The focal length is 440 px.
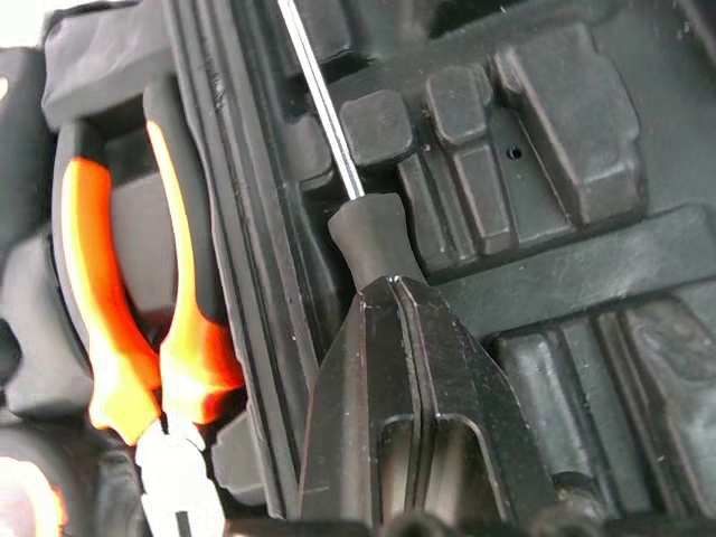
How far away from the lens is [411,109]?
115 mm

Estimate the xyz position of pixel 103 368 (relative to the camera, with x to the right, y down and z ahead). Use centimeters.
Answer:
(-6.9, 2.7, 12.0)

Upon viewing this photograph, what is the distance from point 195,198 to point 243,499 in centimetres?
7.9

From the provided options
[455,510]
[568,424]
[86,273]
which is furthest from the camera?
[86,273]

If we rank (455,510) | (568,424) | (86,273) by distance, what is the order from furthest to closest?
1. (86,273)
2. (568,424)
3. (455,510)

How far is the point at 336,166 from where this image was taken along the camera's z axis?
11.7cm

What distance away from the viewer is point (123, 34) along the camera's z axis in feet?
0.457

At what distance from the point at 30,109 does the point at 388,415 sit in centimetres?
15.9

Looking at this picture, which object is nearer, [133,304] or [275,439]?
[275,439]

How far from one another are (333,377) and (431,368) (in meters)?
0.015

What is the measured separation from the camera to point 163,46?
133 millimetres

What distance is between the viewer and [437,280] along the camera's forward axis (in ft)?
0.375

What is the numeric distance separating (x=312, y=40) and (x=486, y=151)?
2.50 inches

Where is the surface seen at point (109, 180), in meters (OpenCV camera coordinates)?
(-0.081, -0.029, 0.143)

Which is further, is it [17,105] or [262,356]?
[17,105]

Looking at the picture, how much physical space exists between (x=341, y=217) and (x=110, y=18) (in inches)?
4.22

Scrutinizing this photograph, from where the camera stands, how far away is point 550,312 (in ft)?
0.363

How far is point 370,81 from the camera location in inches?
5.13

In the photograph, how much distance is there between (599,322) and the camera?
0.104 meters

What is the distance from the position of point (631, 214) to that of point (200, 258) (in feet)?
0.351

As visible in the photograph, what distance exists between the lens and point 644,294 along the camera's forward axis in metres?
0.105

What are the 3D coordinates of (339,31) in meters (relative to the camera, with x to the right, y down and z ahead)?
(-0.005, -0.070, 0.129)
